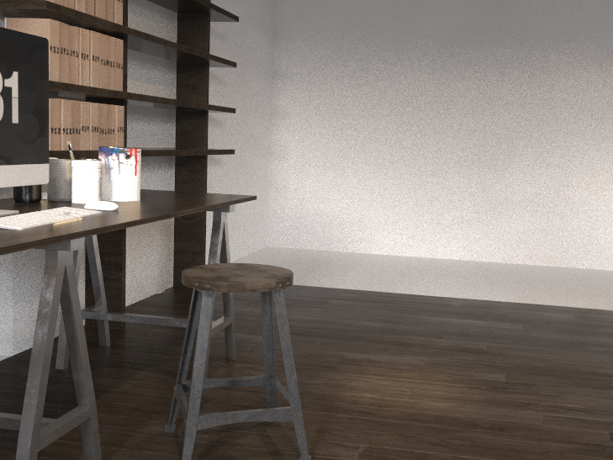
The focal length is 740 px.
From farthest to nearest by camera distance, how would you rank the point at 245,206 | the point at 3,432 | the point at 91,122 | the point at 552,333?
the point at 245,206
the point at 552,333
the point at 91,122
the point at 3,432

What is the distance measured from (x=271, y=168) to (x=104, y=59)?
318cm

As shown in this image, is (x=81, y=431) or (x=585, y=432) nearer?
(x=81, y=431)

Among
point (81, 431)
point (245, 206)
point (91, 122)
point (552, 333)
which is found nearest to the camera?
point (81, 431)

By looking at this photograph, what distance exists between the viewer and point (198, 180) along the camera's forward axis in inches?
173

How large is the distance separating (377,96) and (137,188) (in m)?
3.58

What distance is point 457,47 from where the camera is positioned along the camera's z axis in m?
5.73

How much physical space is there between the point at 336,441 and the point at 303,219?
13.1 ft

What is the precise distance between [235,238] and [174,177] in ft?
3.86

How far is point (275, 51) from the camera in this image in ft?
20.0

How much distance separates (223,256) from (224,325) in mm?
268

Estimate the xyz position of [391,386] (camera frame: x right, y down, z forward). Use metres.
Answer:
(0.32, 0.58, 2.77)

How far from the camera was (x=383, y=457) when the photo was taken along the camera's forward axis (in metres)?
2.14

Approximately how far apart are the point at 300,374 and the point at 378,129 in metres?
3.41

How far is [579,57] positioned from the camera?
18.1 ft

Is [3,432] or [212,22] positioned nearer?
[3,432]

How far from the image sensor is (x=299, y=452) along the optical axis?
217cm

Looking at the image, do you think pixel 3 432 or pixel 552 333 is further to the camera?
pixel 552 333

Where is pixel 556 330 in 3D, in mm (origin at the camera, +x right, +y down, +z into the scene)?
(1259, 505, 3686)

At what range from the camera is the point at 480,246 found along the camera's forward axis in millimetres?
5849

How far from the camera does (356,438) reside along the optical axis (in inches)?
89.5

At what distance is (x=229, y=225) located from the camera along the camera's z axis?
536cm

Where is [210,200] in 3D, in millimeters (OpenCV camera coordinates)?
(-354, -109, 2794)
